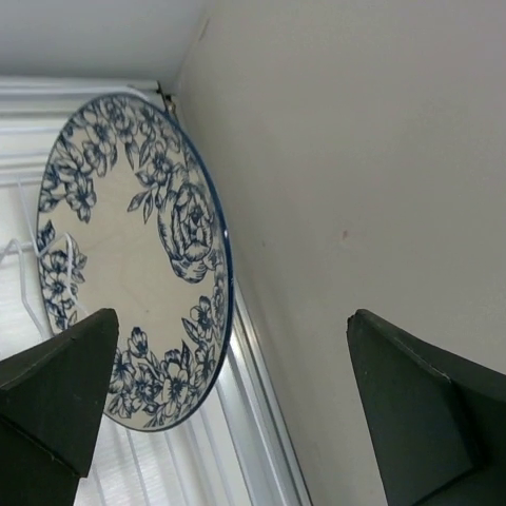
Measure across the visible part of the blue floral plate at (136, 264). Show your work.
Actual size ≈ 20.4 cm
Opposite edges: (116, 94), (153, 432)
Size in the image = √((153 − 116)² + (432 − 94)²) = 340 px
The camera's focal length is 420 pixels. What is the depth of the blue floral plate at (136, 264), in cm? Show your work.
Distance = focal length × actual size / size in the image = 420 × 20.4 / 340 = 25.2 cm
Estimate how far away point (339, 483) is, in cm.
41.6
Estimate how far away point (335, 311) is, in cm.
37.5
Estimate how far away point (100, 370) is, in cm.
12.9
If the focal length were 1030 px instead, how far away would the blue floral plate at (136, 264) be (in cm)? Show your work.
Distance = focal length × actual size / size in the image = 1030 × 20.4 / 340 = 61.8 cm
